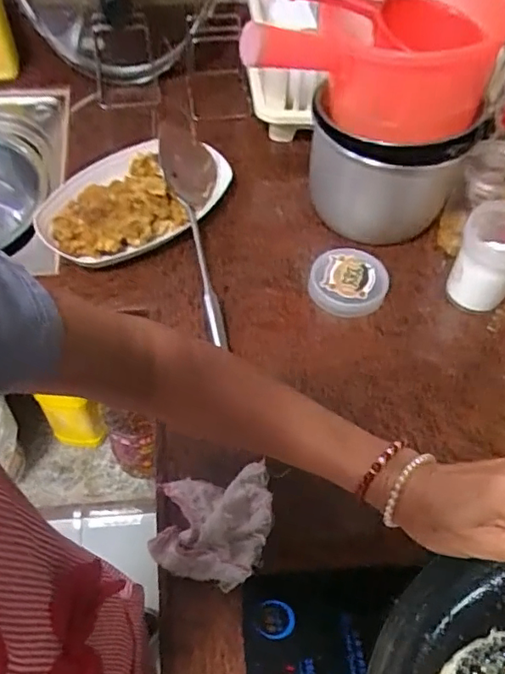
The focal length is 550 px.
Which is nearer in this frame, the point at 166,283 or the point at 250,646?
the point at 250,646

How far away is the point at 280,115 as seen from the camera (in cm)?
92.3

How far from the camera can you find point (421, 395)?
2.174ft

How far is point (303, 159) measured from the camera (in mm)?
954

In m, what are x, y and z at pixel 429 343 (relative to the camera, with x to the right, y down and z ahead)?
(0.238, 0.021, 0.759)

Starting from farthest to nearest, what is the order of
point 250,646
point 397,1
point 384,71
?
point 397,1 > point 384,71 > point 250,646

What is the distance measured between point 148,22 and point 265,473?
2.413 feet

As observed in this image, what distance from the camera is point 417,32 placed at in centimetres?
83.0

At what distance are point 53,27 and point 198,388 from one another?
0.830 meters

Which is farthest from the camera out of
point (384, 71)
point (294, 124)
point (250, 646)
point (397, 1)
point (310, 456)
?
point (294, 124)

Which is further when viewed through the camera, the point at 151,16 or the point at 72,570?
the point at 151,16

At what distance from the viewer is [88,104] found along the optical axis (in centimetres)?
100.8

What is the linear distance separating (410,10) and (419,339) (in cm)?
39.3

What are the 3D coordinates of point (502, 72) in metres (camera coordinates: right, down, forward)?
(0.352, -0.344, 0.907)

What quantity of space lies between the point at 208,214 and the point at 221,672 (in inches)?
24.61

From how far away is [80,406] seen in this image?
49.08 inches

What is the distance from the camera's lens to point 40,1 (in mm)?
1005

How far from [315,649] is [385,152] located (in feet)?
1.904

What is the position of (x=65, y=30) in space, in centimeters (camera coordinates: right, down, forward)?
(-29.0, -44.1, 100.5)

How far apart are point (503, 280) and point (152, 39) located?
0.647 metres

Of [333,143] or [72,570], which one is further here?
[333,143]

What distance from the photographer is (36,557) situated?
27.7cm

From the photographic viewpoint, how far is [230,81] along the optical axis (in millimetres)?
1019
